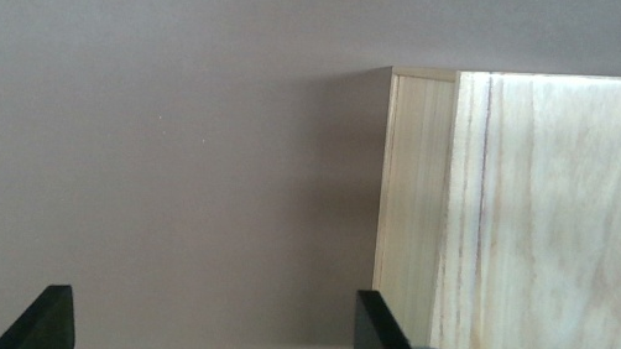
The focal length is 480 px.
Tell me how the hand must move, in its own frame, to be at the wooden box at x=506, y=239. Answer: right by 0.260 m, down by 0.062 m, forward by 0.288 m
